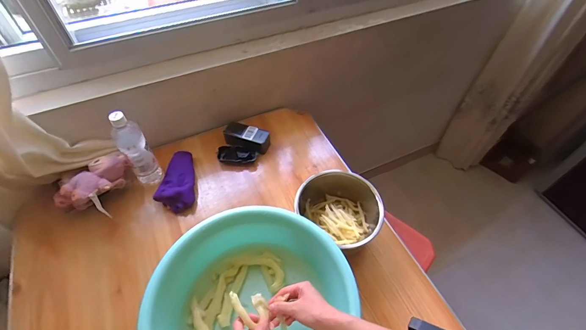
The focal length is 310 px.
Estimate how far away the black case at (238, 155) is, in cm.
87.6
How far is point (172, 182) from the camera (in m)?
0.783
